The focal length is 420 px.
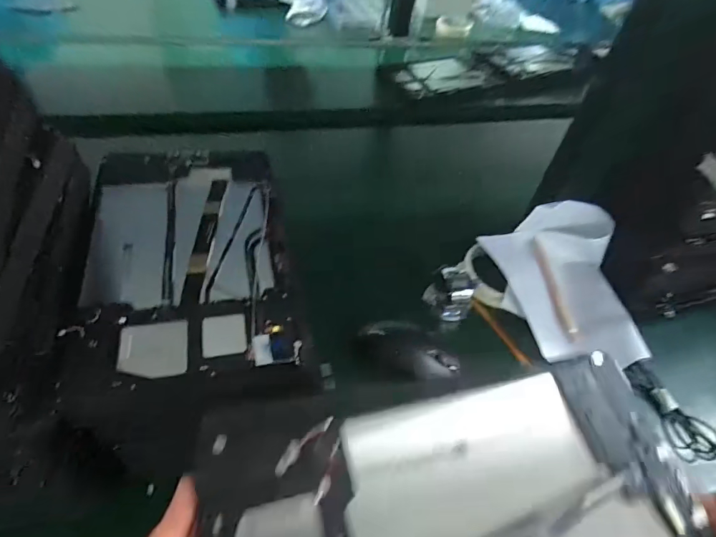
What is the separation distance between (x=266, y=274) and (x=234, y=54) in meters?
1.178

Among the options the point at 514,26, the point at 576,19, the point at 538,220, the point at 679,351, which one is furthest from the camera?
the point at 576,19

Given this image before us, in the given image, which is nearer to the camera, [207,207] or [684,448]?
[207,207]

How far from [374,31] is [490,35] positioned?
0.375 m

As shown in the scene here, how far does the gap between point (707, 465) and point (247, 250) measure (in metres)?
0.476

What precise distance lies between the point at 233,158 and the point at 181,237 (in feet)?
0.360

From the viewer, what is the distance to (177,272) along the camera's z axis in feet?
1.032

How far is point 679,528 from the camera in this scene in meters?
0.208

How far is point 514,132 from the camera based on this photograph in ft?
1.781

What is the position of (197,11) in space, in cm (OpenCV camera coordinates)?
(-53.6, -86.0, 140.5)

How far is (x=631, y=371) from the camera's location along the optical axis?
0.447 m

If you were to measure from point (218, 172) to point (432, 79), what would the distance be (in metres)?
0.699

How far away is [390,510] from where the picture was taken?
0.191 m

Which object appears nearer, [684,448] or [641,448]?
[641,448]

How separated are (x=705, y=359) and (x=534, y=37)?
945 millimetres

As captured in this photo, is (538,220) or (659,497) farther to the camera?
(538,220)

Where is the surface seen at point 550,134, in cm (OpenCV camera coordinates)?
(23.4, -16.3, 51.1)

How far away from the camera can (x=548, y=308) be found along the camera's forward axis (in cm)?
49.1

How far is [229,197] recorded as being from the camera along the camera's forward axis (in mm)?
376

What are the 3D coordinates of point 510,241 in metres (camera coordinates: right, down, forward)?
(0.191, -0.033, 0.523)

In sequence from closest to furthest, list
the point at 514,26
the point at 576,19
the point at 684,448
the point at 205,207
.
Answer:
the point at 205,207, the point at 684,448, the point at 514,26, the point at 576,19

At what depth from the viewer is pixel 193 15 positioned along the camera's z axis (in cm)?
140.4

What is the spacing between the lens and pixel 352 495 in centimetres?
19.0
